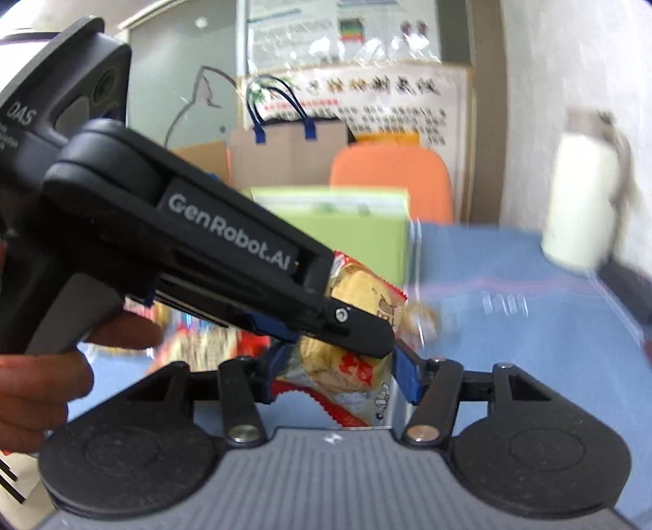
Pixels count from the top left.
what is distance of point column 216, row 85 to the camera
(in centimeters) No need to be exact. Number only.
114
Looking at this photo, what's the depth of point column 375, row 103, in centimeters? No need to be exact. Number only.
104
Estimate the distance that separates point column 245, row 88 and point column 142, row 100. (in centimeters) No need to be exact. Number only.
72
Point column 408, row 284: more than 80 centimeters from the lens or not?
No.
